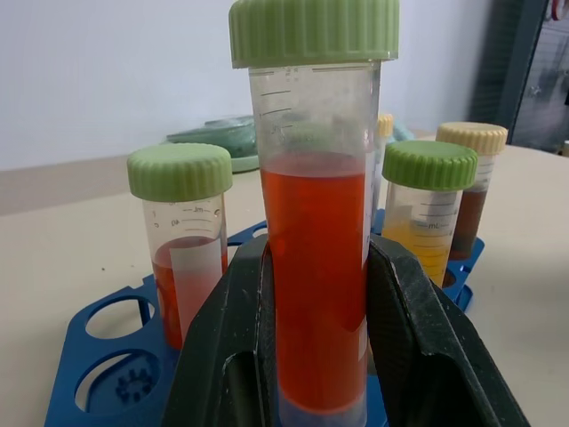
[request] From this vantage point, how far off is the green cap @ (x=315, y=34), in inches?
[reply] Around 2.4 in.
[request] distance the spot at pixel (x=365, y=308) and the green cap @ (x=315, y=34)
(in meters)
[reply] Just about 0.064 m.
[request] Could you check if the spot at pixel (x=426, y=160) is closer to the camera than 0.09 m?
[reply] No.
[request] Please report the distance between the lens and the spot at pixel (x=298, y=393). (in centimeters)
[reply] Roughly 9.6 cm from the viewpoint.
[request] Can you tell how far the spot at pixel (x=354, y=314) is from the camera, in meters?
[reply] 0.086 m, roughly.
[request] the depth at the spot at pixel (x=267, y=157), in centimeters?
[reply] Approximately 7.7 cm.
